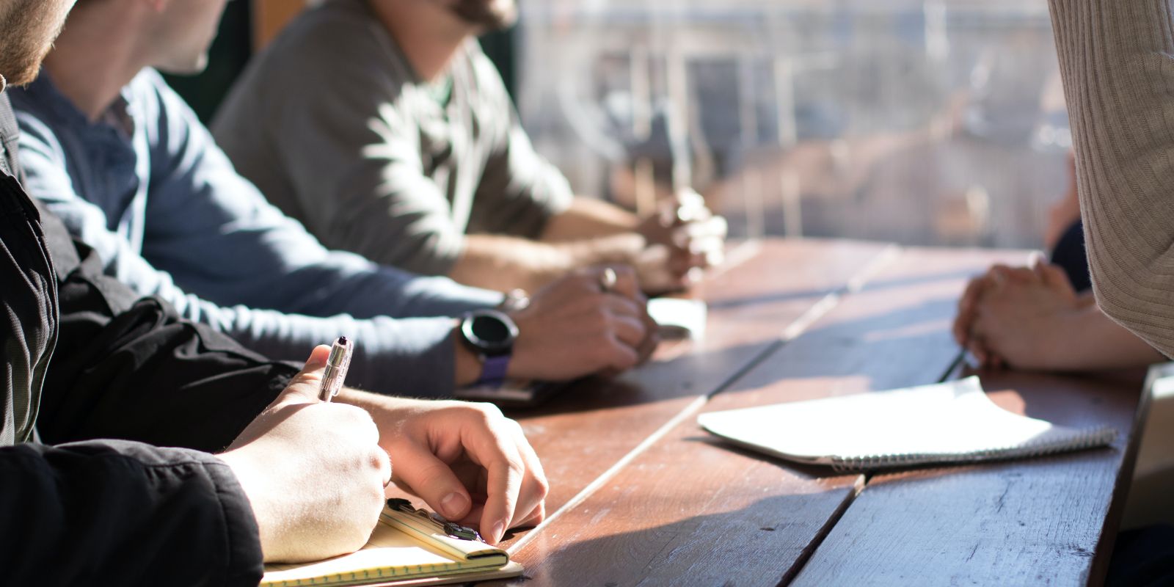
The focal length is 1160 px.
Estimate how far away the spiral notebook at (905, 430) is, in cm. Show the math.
Opposite edges: (697, 419), (1114, 435)
Actual size ≈ 37.9 cm
Size in the image = sqrt((1114 - 697)^2 + (435 - 419)^2) = 417 px
Distance from the camera = focal length * actual size / size in the image = 1160 * 37.9 / 417 = 105.4 cm
